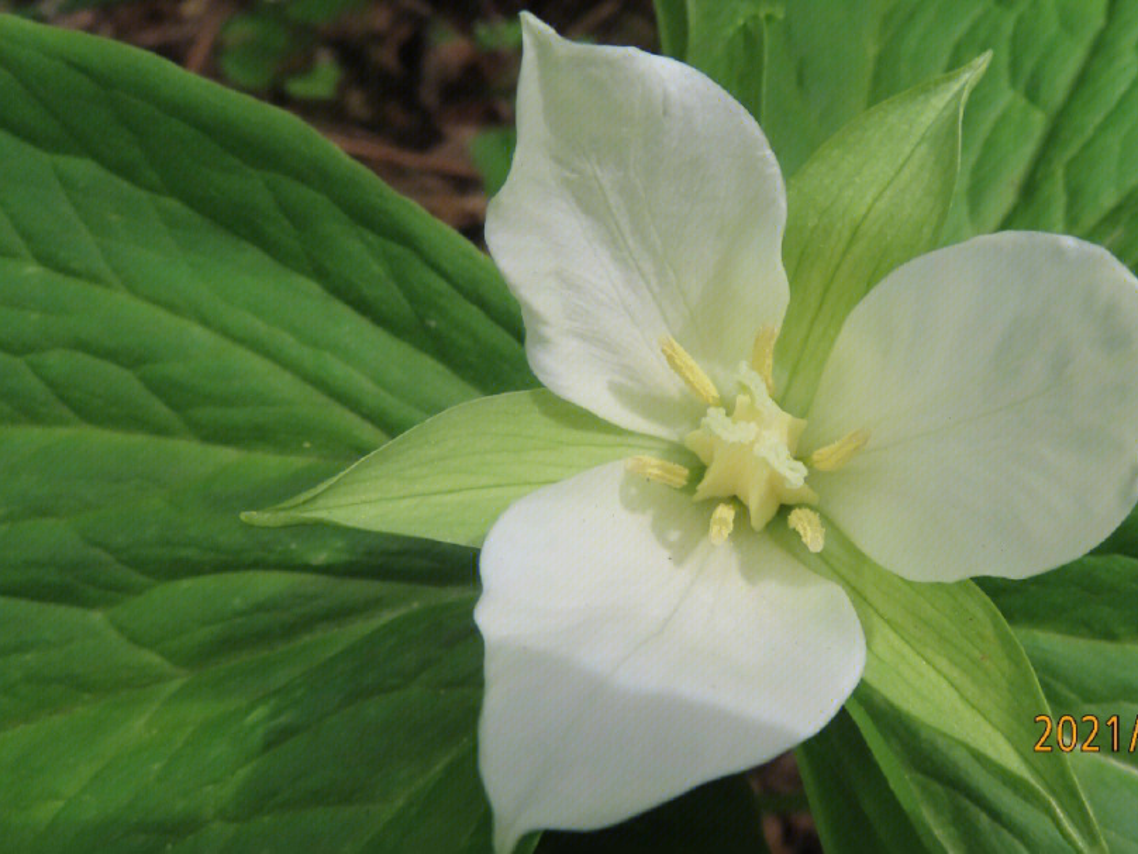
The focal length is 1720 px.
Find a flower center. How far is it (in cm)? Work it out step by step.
Pixel: (748, 448)
Opposite edges: (662, 341), (824, 543)
Apparent size = √((824 − 662)² + (543 − 341)²) = 259 px
Actual size ≈ 2.9 cm
Depth = focal length × actual size / apparent size = 1720 × 2.9 / 259 = 19.3 cm
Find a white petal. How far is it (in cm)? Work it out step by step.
Pixel: (635, 227)
Opposite edges: (607, 48), (669, 437)
Apparent size = √((669 − 607)² + (437 − 48)²) = 394 px
Actual size ≈ 4.3 cm
Depth = focal length × actual size / apparent size = 1720 × 4.3 / 394 = 18.8 cm
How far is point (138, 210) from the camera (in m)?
0.229
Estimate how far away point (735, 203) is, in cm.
18.8
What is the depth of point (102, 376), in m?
0.228
